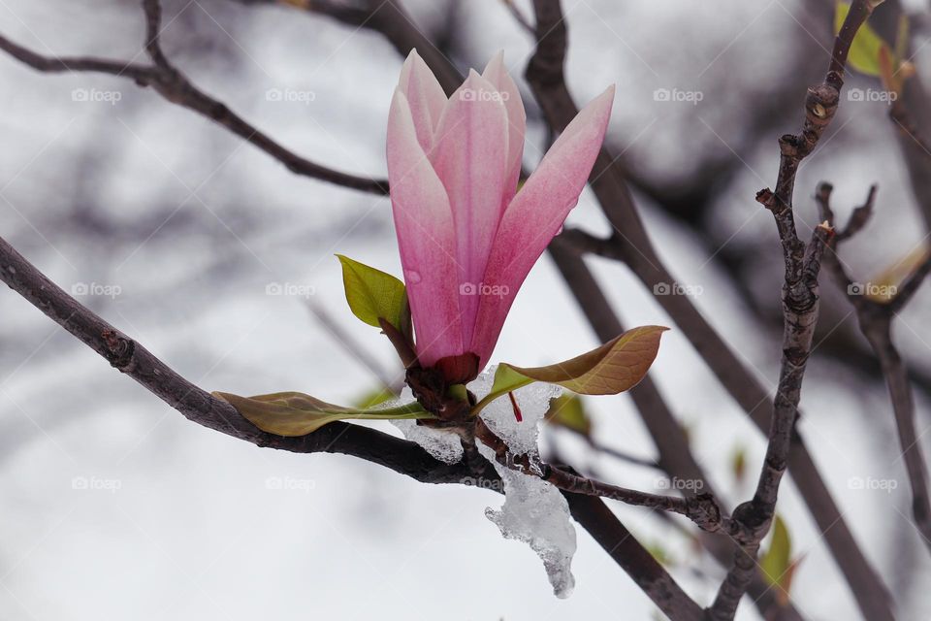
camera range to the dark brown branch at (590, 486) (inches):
13.9
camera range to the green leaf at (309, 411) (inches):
13.4
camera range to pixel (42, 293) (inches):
12.6
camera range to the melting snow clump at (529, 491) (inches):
14.6
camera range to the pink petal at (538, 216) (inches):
13.7
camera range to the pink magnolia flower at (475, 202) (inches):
13.7
